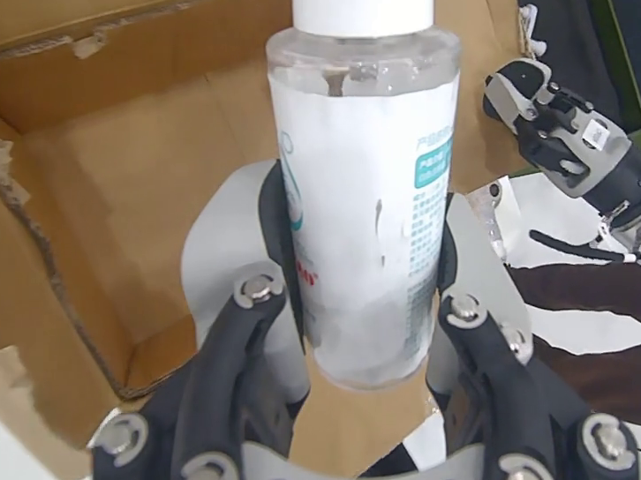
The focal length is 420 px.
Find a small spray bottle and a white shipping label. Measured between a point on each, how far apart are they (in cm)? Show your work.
Small spray bottle: pixel (365, 73), depth ~ 7.7 cm
White shipping label: pixel (365, 167), depth ~ 8.7 cm
Difference in the image plane ~ 1.6 cm
Depth difference = 8.7 - 7.7 = 1.0 cm
Distance = sqrt(difference in the image plane**2 + depth difference**2) = sqrt(1.6**2 + 1.0**2) = 1.9 cm
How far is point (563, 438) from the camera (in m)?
0.073
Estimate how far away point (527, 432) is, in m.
0.067
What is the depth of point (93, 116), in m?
0.399
